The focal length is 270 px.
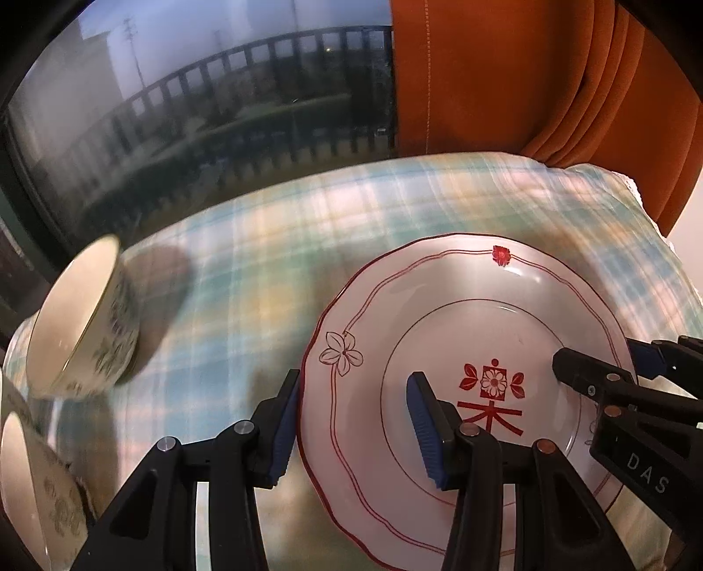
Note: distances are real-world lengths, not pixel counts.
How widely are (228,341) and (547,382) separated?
192 millimetres

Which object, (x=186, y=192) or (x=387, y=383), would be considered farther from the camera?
(x=186, y=192)

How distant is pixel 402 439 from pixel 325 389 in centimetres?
4.4

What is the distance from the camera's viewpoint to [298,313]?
16.6 cm

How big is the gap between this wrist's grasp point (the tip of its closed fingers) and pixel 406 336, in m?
0.035

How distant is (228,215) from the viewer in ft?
0.725

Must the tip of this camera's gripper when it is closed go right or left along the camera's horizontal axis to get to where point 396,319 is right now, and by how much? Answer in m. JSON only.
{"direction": "right", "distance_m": 0.022}

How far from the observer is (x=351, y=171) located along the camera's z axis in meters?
0.230

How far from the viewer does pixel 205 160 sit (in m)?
0.345

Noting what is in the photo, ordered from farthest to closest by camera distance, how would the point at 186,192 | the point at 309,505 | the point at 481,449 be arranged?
1. the point at 186,192
2. the point at 309,505
3. the point at 481,449

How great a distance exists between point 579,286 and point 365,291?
0.419 feet

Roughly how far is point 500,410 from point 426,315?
0.214ft

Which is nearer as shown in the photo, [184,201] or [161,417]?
[161,417]

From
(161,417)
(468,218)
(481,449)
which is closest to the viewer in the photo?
(481,449)

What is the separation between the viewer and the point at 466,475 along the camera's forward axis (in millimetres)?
60

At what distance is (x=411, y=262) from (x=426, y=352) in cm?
4.8

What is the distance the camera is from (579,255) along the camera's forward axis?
0.568 ft

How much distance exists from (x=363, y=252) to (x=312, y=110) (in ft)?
1.001

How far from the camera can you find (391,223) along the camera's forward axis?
0.204m

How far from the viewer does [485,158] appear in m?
0.236

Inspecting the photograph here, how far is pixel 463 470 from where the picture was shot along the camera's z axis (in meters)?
0.062

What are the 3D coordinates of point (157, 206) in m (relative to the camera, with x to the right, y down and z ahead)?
(-0.359, -0.185, 0.373)

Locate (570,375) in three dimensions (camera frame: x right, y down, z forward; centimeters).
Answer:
(11.1, 3.5, 10.2)

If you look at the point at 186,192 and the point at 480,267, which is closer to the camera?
the point at 480,267

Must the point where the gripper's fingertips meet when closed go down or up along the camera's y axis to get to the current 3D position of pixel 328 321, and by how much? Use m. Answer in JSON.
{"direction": "up", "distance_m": 0.028}

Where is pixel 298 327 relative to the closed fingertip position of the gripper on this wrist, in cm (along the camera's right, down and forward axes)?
(-3.4, -2.2, 3.0)

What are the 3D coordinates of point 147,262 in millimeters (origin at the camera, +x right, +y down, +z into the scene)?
(-205, -44, 208)
